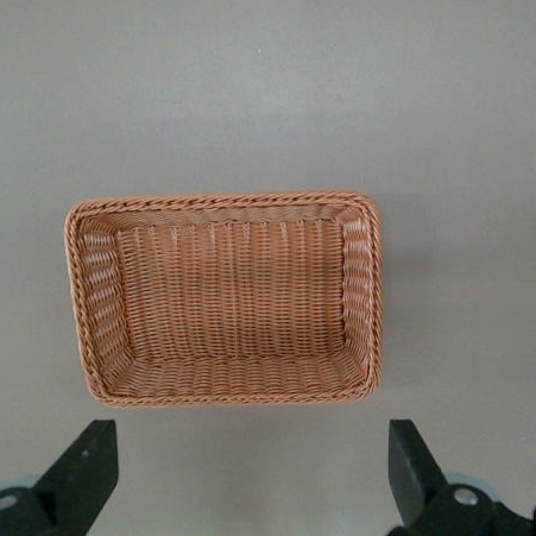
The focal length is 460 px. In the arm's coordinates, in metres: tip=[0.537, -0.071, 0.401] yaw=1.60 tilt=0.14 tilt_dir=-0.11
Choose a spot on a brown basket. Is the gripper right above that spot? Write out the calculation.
Brown basket: at (214, 298)
Where the gripper would land: (280, 235)
Gap right in the picture ≈ -0.081 m
Gap up in the picture ≈ -0.078 m
Picture right, in the arm's axes = (cos(yaw), sin(yaw)) = (cos(1.60), sin(1.60)) = (-0.029, 1.000)
Picture up, in the arm's axes = (-sin(yaw), cos(yaw)) = (-1.000, -0.029)
Move = gap right * picture right + gap up * picture up = -0.081 * (-0.029, 1.000) + (-0.078) * (-1.000, -0.029) = (0.080, -0.079) m
Goal = tip + move = (0.537, -0.071) + (0.080, -0.079) = (0.617, -0.150) m
Length of the move = sqrt(0.080^2 + (-0.079)^2) = 0.112 m
Lined up (within 0.02 m)? 0.112 >= 0.02, so no
